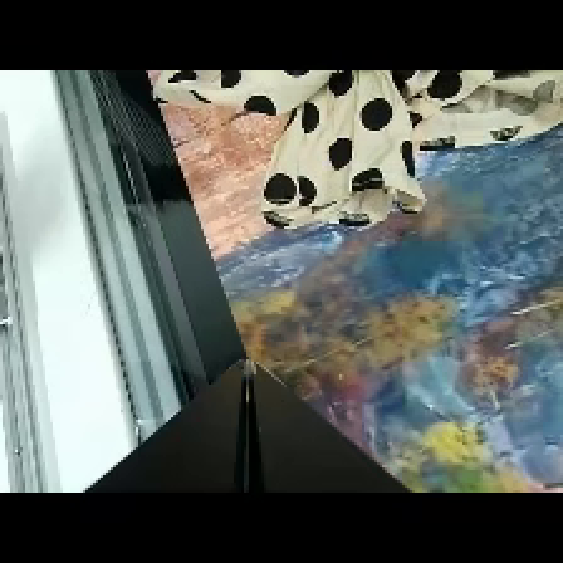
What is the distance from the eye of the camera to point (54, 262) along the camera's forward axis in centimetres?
57.1

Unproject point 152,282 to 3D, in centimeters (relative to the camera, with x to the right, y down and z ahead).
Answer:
(-8.5, -2.7, 52.8)

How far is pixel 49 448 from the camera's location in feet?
1.565

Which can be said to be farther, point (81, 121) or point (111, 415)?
point (81, 121)

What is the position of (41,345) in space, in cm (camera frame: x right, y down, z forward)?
(-18.6, 3.0, 52.9)

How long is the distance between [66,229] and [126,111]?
159 mm

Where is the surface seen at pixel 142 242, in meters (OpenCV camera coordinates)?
(-0.098, -0.067, 0.553)

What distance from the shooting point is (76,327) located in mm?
526

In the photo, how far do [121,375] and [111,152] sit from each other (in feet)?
0.869

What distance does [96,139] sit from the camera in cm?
63.9

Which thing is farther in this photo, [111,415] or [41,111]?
[41,111]

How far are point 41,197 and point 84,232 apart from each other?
3.36 inches

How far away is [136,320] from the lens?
0.519 metres

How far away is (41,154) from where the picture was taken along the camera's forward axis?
65.3cm

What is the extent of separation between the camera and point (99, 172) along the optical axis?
613 mm

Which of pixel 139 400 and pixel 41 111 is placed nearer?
pixel 139 400

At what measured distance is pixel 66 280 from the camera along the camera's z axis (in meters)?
0.555

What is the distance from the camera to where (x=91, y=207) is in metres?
0.595

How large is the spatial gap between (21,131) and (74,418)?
1.258 ft

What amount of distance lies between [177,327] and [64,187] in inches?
9.14

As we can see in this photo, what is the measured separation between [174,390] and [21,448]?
5.38 inches
